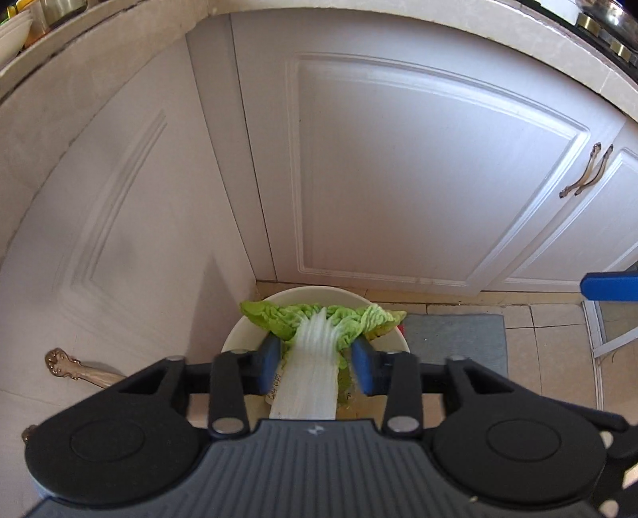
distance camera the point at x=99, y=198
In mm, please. 176 millimeters
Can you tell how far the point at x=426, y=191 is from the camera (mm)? 455 millimeters
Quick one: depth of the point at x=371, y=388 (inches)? 3.8 inches
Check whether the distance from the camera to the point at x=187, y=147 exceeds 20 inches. No
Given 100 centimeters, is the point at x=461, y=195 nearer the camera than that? Yes
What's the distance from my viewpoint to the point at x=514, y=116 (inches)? 11.6 inches
